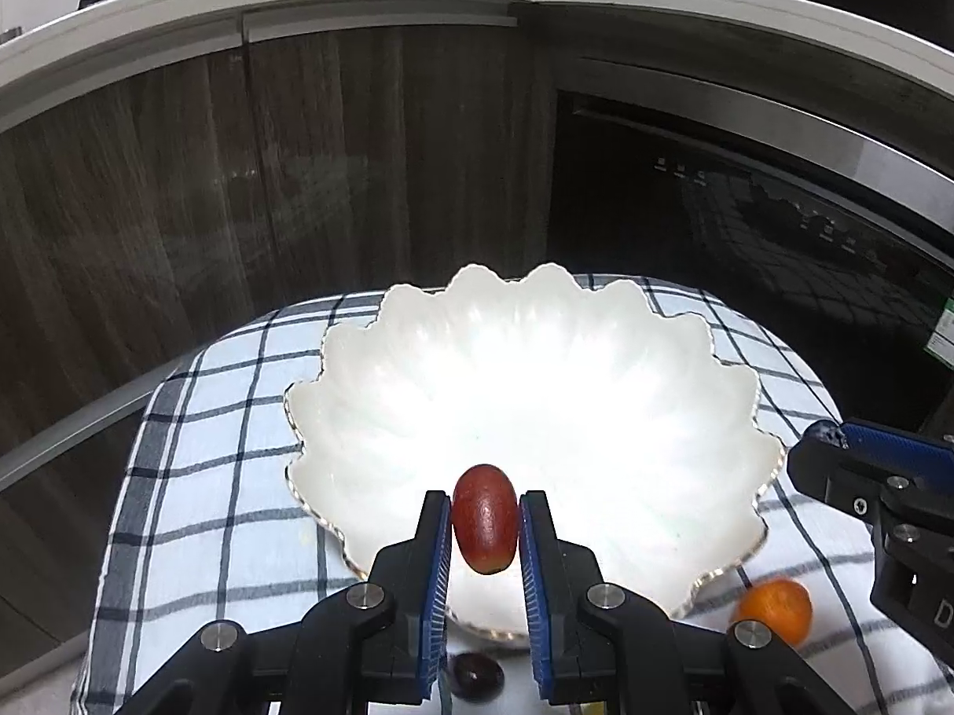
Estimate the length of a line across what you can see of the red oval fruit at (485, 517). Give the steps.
Real size ≈ 2.9 cm
Opposite edges: (485, 464), (485, 573)
Apparent size = 573 − 464 = 109 px
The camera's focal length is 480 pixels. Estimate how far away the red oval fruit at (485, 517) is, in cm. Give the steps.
Depth = focal length × real size / apparent size = 480 × 2.9 / 109 = 12.8 cm
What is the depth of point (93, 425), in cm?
40.8
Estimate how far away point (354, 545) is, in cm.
20.4
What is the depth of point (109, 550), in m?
0.23
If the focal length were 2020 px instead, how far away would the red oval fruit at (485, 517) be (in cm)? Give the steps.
Depth = focal length × real size / apparent size = 2020 × 2.9 / 109 = 53.7 cm
